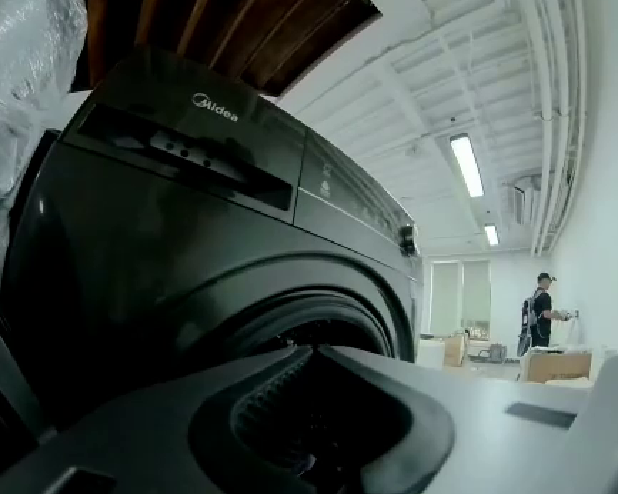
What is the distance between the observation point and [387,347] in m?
0.316

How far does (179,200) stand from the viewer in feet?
0.459

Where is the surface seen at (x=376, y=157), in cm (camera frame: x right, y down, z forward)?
(88.6, -118.2, 266.2)

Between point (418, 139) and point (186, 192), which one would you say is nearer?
point (186, 192)

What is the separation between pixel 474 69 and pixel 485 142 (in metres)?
0.976

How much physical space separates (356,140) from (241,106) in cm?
262.1

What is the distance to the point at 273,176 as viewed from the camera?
0.195m

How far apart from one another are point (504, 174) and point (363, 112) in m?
2.162

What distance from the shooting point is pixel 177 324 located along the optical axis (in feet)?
0.428

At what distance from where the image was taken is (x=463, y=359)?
369.8cm

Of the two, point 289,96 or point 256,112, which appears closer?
point 256,112

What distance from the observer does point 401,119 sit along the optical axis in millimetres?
1978

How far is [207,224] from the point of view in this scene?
0.496 ft

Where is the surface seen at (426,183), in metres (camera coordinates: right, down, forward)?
(1.749, -0.950, 2.926)

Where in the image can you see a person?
[540, 309]

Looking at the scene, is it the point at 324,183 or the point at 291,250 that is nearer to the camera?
the point at 291,250

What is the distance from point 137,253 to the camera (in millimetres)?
118

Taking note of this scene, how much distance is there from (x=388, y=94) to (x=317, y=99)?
698 millimetres
